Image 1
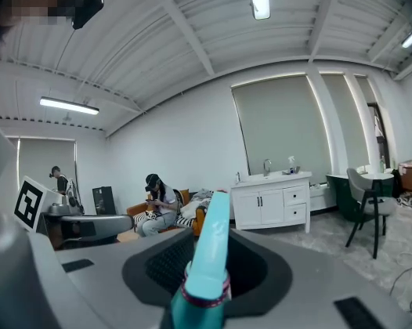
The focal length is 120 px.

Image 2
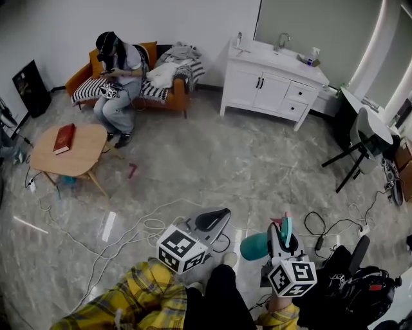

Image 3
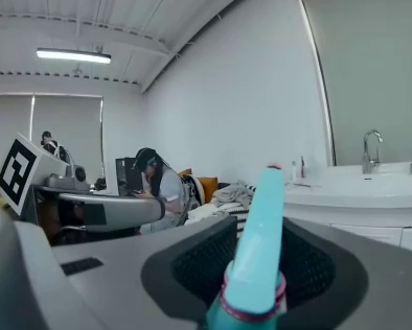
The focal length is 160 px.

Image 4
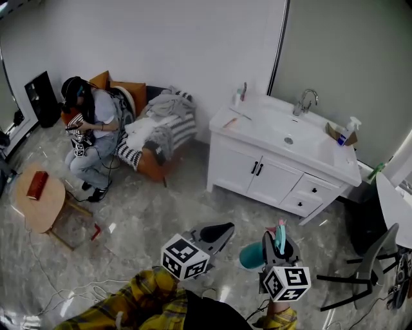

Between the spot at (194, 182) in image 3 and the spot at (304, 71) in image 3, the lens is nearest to the spot at (304, 71) in image 3.
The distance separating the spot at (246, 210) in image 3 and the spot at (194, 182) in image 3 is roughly 0.63 m.
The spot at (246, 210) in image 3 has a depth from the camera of 1.22 m.
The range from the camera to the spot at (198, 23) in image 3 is 1.70 m.
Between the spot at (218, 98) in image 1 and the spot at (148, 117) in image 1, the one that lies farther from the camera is the spot at (148, 117) in image 1.
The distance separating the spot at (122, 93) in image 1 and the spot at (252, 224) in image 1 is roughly 3.46 m.
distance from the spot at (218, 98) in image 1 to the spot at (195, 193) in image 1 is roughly 1.88 m
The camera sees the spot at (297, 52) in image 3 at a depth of 0.90 m.
